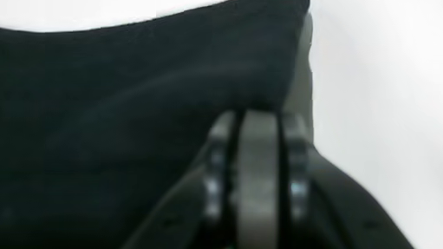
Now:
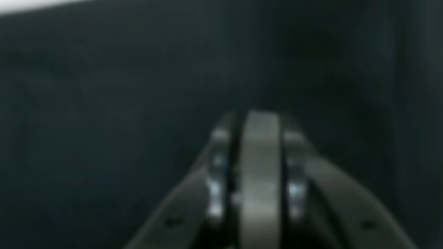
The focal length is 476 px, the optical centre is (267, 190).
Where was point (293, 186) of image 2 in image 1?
on the gripper
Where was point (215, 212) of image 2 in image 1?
on the gripper
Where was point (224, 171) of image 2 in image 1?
on the gripper
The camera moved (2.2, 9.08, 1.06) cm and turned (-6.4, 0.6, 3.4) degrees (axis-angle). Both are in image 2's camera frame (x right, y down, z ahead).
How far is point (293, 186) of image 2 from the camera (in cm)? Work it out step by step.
Same point in image 1: it moves with the camera, so can't triangulate
Estimated depth ~ 9.7 cm
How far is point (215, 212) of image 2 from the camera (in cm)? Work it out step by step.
Same point in image 1: it moves with the camera, so can't triangulate
Estimated depth ~ 9.2 cm
